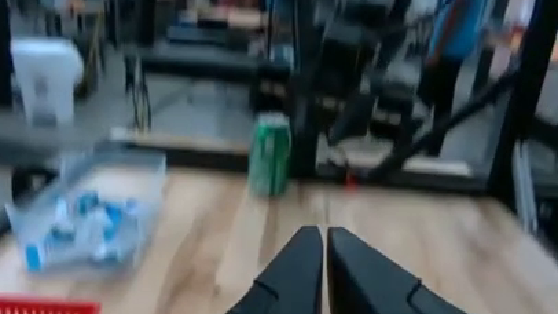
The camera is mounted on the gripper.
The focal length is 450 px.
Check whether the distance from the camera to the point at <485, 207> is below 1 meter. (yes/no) yes
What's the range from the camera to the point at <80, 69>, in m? 3.070 meters
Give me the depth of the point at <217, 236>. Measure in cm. 56.0 centimeters
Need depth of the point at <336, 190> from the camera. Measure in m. 0.709 meters
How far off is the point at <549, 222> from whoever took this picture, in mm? 787 millimeters
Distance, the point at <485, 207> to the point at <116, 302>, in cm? 55.7 centimeters
